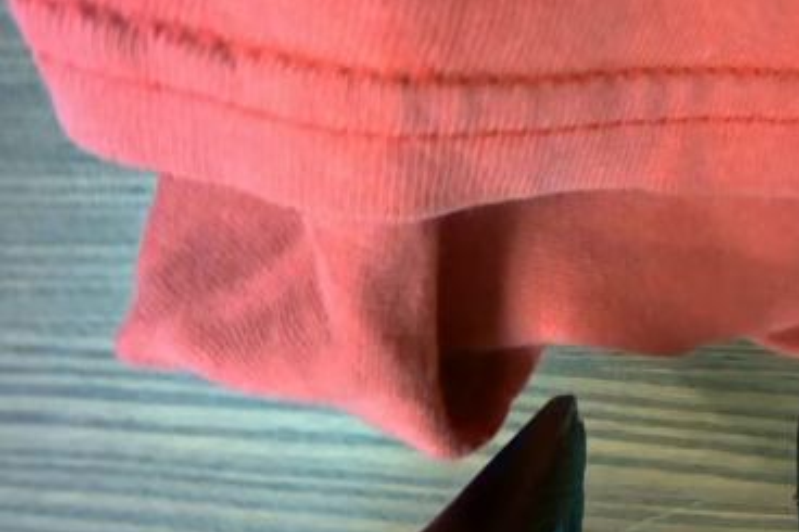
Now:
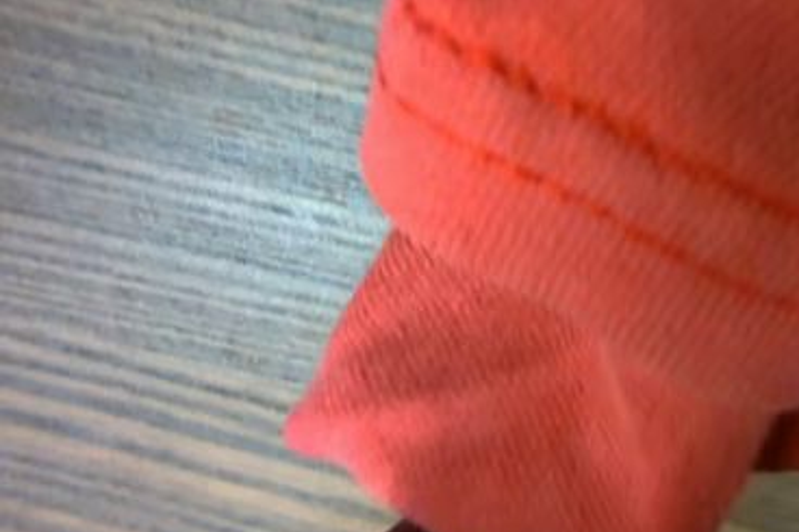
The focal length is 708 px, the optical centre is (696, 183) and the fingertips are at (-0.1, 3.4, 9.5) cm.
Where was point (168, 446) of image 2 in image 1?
[128, 415]
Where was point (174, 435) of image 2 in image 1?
[128, 404]
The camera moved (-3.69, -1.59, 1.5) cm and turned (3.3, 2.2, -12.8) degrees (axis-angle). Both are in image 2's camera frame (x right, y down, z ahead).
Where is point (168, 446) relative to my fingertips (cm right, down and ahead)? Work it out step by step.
Match in image 1: (128, 415)
Lens distortion: small
With the camera's turn undone = (128, 415) rotated by (-3.3, -2.2, 12.8) degrees = (28, 327)
Parallax in x = 28 - 168 = -140 px
Pixels from centre = 28 - 696 = -668 px
Depth = (focal length * move right - pixels from centre * move ahead) / parallax = (708 * (-3.69) - (-668) * 1.5) / (-140) = (-2612.52 - (-1002)) / (-140) = -1610.52 / (-140) = 11.5 cm
Right of the camera = (x - centre x) * depth / focal length = (168 - 696) * 11.5 / 708 = -8.6 cm
Down from the camera = (y - centre y) * depth / focal length = (446 - 183) * 11.5 / 708 = 4.3 cm
From the fingertips = (right, down, depth) - fingertips = (-8.6, 4.3, 11.5) - (-0.1, 3.4, 9.5) = (-8.5, 0.9, 2.0) cm
Between the fingers? no
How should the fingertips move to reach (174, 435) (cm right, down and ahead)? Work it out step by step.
Match in image 1: (128, 404)
Lens distortion: small
With the camera's turn undone = (128, 404) rotated by (-3.3, -2.2, 12.8) degrees = (31, 315)
Parallax in x = 31 - 174 = -143 px
Pixels from centre = 31 - 696 = -665 px
Depth = (focal length * move right - pixels from centre * move ahead) / parallax = (708 * (-3.69) - (-665) * 1.5) / (-143) = (-2612.52 - (-997.5)) / (-143) = -1615.02 / (-143) = 11.3 cm
Right of the camera = (x - centre x) * depth / focal length = (174 - 696) * 11.3 / 708 = -8.3 cm
Down from the camera = (y - centre y) * depth / focal length = (435 - 183) * 11.3 / 708 = 4.0 cm
From the fingertips = (right, down, depth) - fingertips = (-8.3, 4.0, 11.3) - (-0.1, 3.4, 9.5) = (-8.2, 0.6, 1.8) cm
Between the fingers? no
